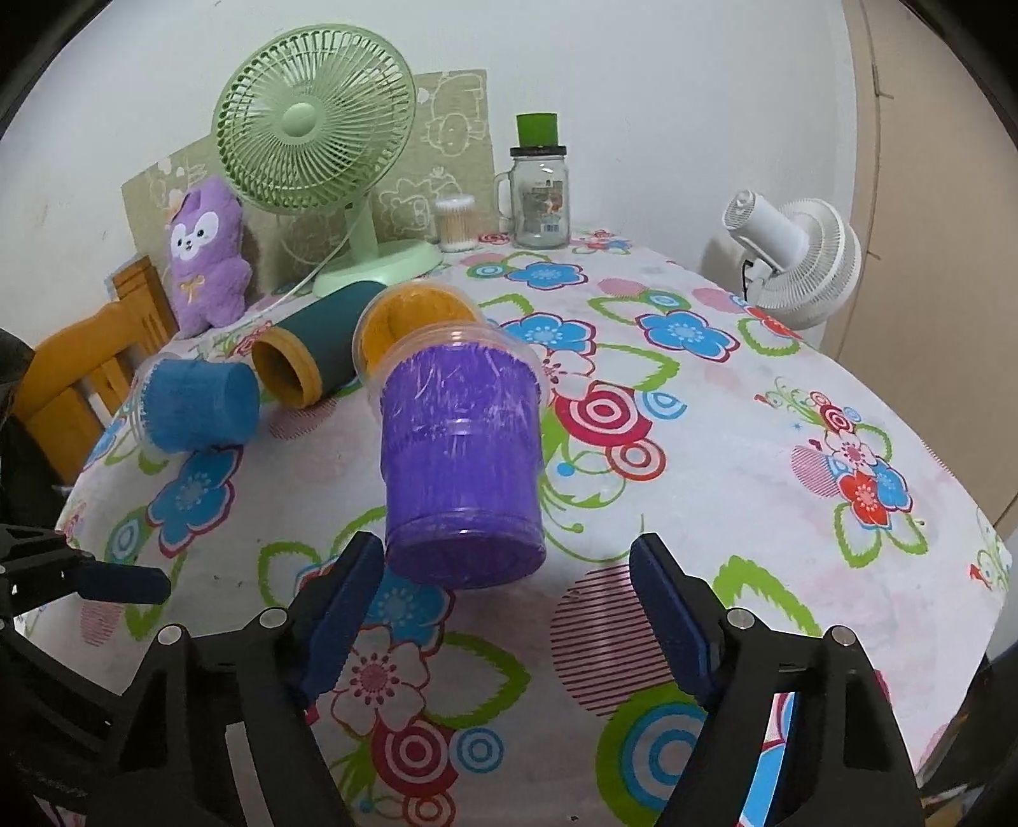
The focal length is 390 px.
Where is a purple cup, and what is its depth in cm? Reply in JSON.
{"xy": [461, 406], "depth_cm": 12.5}
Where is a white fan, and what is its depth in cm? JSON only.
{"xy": [807, 254], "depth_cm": 49.4}
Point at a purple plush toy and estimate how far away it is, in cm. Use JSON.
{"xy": [210, 271], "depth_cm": 37.2}
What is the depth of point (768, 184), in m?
0.61
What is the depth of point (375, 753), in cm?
9.4
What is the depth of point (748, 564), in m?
0.14
